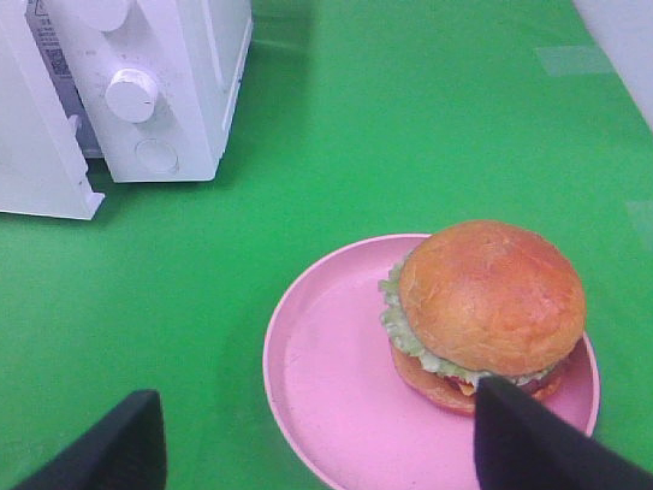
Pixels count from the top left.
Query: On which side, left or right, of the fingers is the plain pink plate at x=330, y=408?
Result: Right.
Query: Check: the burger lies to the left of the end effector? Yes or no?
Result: No.
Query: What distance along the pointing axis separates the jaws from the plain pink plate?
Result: 0.234 metres.
